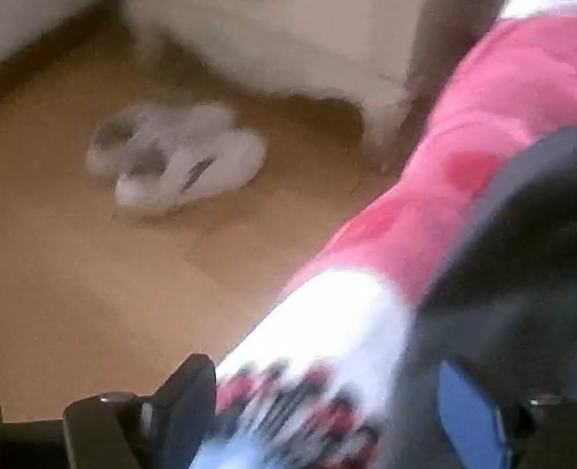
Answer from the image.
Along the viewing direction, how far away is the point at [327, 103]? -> 1109mm.
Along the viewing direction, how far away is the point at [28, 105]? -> 1128mm.
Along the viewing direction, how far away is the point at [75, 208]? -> 977mm.
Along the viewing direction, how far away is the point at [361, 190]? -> 1027mm.
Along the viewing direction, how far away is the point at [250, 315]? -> 873mm.
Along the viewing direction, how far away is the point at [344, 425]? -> 256mm.
